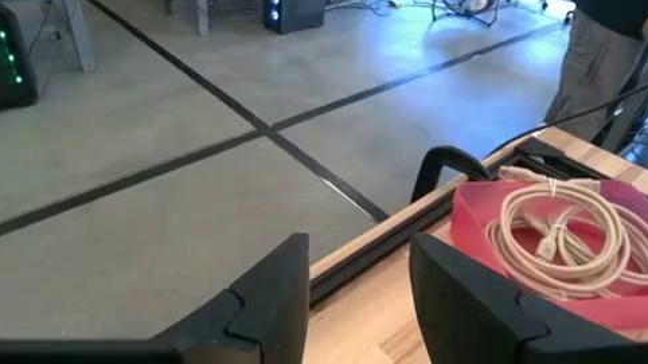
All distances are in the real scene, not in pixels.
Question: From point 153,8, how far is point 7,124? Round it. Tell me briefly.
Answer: Roughly 7 ft in a straight line.

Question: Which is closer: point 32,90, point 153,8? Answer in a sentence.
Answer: Point 32,90 is closer to the camera.

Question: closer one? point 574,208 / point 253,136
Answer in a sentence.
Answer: I'd say point 574,208.

